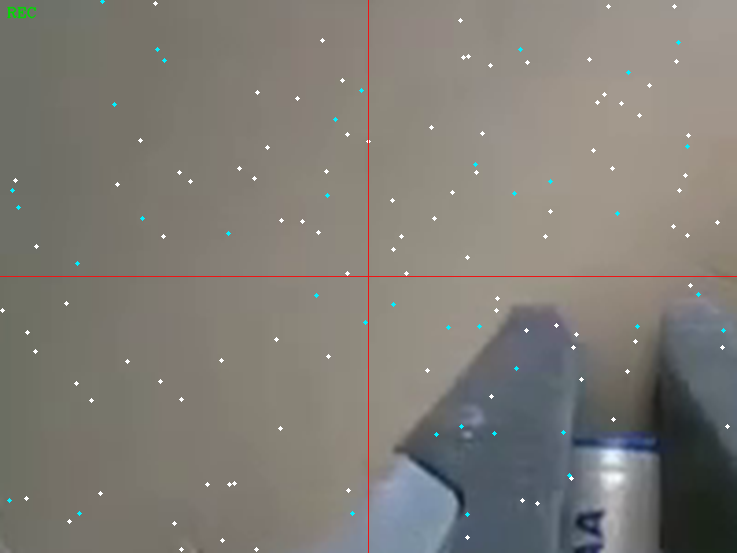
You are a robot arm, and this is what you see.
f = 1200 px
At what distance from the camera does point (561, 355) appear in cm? 9.5
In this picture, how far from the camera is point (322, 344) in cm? 10.3
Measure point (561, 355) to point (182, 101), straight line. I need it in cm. 4.2
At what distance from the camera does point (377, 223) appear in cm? 10.4
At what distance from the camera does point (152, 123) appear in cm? 11.0
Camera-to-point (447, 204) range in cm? 10.3
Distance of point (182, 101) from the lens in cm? 10.9
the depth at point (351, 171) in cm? 10.5
